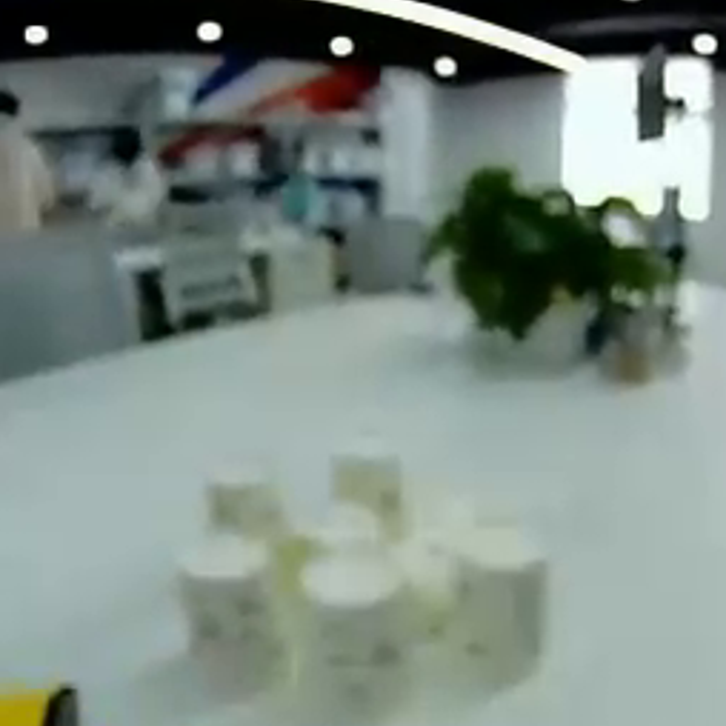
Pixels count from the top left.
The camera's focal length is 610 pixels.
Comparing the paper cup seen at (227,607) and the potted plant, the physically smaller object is the paper cup.
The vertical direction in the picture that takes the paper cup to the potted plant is up.
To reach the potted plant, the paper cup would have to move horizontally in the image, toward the right.
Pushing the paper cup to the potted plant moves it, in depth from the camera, farther
